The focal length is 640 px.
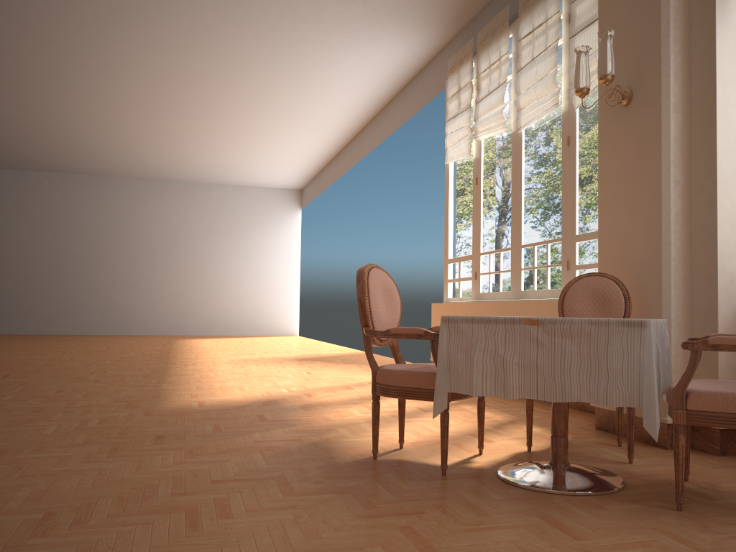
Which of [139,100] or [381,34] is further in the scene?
[139,100]

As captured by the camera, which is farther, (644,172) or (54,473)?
(644,172)

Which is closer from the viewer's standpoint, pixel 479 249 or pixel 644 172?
pixel 644 172

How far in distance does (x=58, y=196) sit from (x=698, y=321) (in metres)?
15.8

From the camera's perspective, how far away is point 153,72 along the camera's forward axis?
8.95 meters

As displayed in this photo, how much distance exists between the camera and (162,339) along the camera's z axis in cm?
1409

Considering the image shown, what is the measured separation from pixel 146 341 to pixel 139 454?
10.7 meters

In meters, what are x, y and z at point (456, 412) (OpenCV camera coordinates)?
(0.62, 0.90, 4.44)

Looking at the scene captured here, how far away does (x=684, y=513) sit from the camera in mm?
2237

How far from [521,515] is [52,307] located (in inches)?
621

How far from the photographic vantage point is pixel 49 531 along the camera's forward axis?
6.41 ft

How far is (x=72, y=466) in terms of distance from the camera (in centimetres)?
275

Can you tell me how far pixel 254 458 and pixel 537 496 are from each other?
128 cm

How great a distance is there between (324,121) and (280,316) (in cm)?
725

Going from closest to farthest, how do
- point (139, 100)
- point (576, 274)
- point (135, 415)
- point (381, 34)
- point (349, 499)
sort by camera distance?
point (349, 499) < point (135, 415) < point (576, 274) < point (381, 34) < point (139, 100)

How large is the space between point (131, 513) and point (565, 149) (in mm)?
4265

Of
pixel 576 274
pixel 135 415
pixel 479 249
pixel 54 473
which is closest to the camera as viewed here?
pixel 54 473

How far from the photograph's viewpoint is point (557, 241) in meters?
5.22

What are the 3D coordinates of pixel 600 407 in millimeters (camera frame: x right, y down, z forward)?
(1387, 736, 3802)

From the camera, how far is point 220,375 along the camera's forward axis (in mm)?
6644

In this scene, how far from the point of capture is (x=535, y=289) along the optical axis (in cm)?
554

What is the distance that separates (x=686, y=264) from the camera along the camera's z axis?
11.1ft

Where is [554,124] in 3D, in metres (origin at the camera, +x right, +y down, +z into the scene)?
(1.56, -1.33, 5.33)
